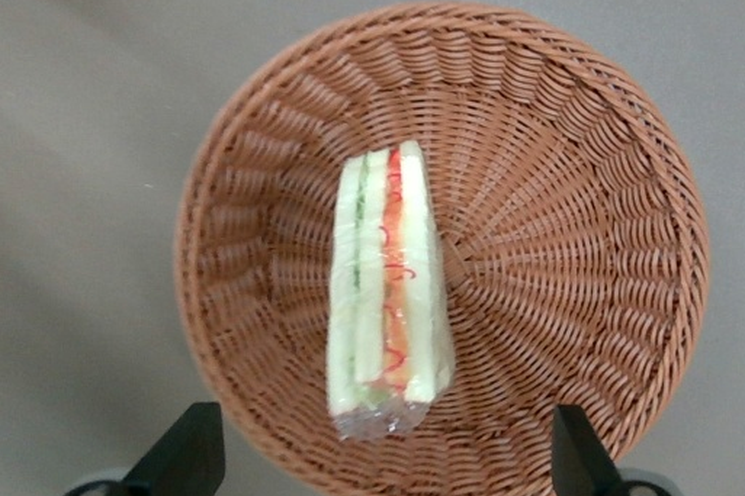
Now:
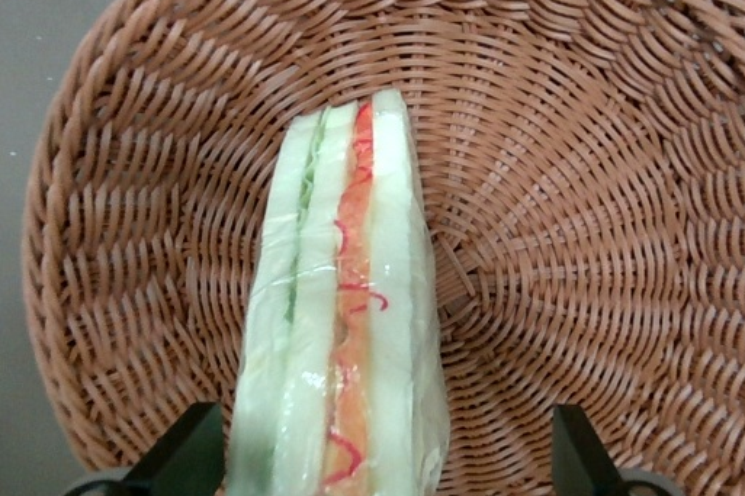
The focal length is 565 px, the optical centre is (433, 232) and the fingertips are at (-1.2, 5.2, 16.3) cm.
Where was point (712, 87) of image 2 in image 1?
[617, 136]
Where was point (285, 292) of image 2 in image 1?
[352, 270]
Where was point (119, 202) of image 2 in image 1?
[232, 217]
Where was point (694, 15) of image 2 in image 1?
[600, 94]
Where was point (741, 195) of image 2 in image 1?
[641, 203]
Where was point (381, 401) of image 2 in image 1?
[414, 328]
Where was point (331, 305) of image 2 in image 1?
[381, 276]
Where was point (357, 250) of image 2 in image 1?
[396, 243]
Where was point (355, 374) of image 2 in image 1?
[398, 313]
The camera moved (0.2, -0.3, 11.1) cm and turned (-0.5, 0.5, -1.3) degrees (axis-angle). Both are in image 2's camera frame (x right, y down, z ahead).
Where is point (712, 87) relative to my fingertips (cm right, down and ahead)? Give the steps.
In image 1: (617, 136)
Lens distortion: small
Corrected for the turn = (617, 136) rotated by (0.5, -0.5, 1.3) degrees = (614, 135)
Parallax in x = 614 - 712 = -98 px
Pixels from centre = 614 - 433 = 181 px
Depth = (focal length × move right - pixels from centre × move ahead) / parallax = (565 × 0.2 - 181 × 11.1) / (-98) = (113 - 2009.1) / (-98) = -1896.1 / (-98) = 19.3 cm
Right of the camera = (x - centre x) × depth / focal length = (712 - 433) × 19.3 / 565 = 9.5 cm
Down from the camera = (y - centre y) × depth / focal length = (87 - 232) × 19.3 / 565 = -5.0 cm
Offset = (right, down, depth) - fingertips = (9.5, -5.0, 19.3) - (-1.2, 5.2, 16.3) = (10.7, -10.2, 3.0) cm
Would the fingertips close on that exact spot? no
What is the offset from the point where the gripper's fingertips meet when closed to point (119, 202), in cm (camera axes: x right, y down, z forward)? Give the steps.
In image 1: (232, 217)
Lens distortion: small
Corrected for the turn = (232, 217) rotated by (0.5, -0.5, 1.3) degrees = (227, 207)
Parallax in x = 227 - 119 = 108 px
Pixels from centre = 227 - 433 = -206 px
Depth = (focal length × move right - pixels from centre × move ahead) / parallax = (565 × 0.2 - (-206) × 11.1) / 108 = (113 - (-2286.6)) / 108 = 2399.6 / 108 = 22.2 cm
Right of the camera = (x - centre x) × depth / focal length = (119 - 433) × 22.2 / 565 = -12.3 cm
Down from the camera = (y - centre y) × depth / focal length = (202 - 232) × 22.2 / 565 = -1.2 cm
Offset = (right, down, depth) - fingertips = (-12.3, -1.2, 22.2) - (-1.2, 5.2, 16.3) = (-11.1, -6.4, 5.9) cm
Would the fingertips close on that exact spot? no
